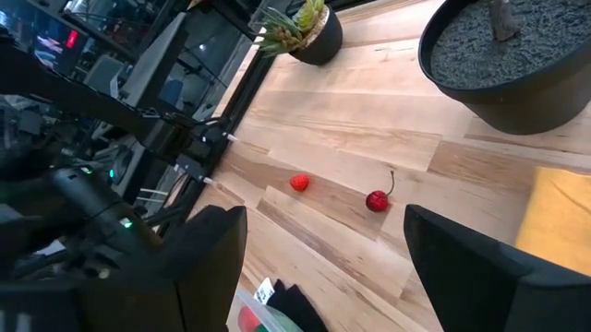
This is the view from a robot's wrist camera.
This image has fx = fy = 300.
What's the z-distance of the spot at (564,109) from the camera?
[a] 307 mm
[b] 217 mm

b

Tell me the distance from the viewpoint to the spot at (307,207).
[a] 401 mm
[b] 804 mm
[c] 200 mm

a

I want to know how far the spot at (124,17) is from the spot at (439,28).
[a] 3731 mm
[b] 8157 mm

a

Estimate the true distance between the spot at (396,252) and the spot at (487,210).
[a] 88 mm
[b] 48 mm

a

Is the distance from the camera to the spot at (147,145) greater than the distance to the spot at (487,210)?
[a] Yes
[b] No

a

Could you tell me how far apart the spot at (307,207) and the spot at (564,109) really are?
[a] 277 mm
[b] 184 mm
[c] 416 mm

a

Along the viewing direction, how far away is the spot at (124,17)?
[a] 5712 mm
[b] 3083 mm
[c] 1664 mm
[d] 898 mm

b

